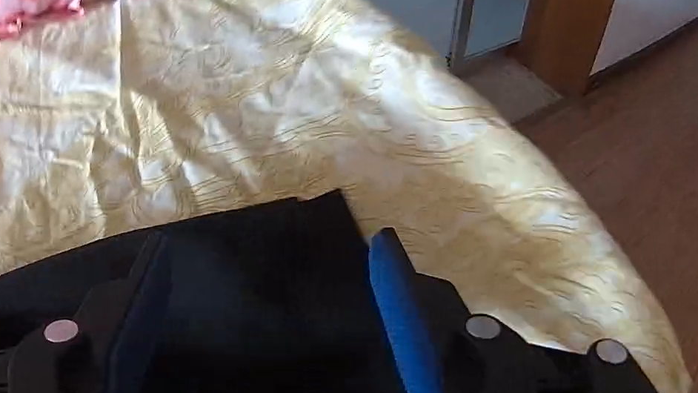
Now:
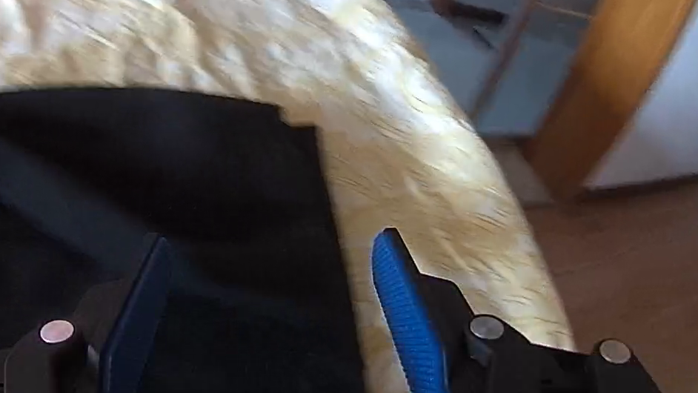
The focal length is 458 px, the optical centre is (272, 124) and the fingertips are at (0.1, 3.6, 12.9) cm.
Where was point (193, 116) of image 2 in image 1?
[205, 253]
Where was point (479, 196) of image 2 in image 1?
[539, 204]
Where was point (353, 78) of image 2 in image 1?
[355, 103]
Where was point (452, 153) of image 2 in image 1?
[495, 162]
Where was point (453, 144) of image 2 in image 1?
[492, 150]
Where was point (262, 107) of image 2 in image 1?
[280, 205]
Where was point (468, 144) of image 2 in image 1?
[507, 145]
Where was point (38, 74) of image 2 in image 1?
[14, 234]
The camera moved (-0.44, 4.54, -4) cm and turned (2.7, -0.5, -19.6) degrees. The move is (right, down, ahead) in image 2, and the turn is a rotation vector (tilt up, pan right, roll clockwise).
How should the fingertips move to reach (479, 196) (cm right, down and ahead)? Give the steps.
Same point in image 1: (539, 204)
Lens distortion: too large to triangulate
Depth ≈ 21.2 cm
Right of the camera ≈ 10.4 cm
Down from the camera ≈ 3.6 cm
From the fingertips = (right, down, depth) - fingertips = (10.4, 3.6, 21.2) - (0.1, 3.6, 12.9) = (10.3, 0.0, 8.3) cm
Between the fingers? no
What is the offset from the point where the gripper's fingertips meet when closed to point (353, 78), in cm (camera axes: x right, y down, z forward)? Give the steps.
Same point in image 1: (355, 103)
Lens distortion: small
With the camera's turn undone = (355, 103) rotated by (-2.7, 0.5, 19.6) degrees = (358, 154)
Parallax in y = 154 - 78 = 76 px
Pixels from centre = 154 - 124 = 30 px
Depth = (focal length · move down - pixels from centre · move ahead) / parallax = (458 · 4.54 - 30 · (-4)) / 76 = (2079.32 - (-120)) / 76 = 2199.32 / 76 = 28.9 cm
Right of the camera = (x - centre x) · depth / focal length = (353 - 272) · 28.9 / 458 = 5.1 cm
Down from the camera = (y - centre y) · depth / focal length = (78 - 124) · 28.9 / 458 = -2.9 cm
From the fingertips = (right, down, depth) - fingertips = (5.1, -2.9, 28.9) - (0.1, 3.6, 12.9) = (5.0, -6.5, 16.0) cm
Between the fingers? no
